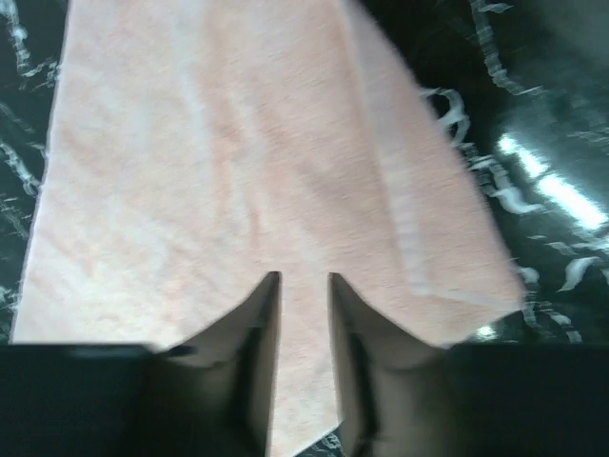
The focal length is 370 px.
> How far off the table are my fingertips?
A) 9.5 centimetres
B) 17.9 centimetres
A)
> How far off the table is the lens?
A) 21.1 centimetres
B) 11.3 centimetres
A)
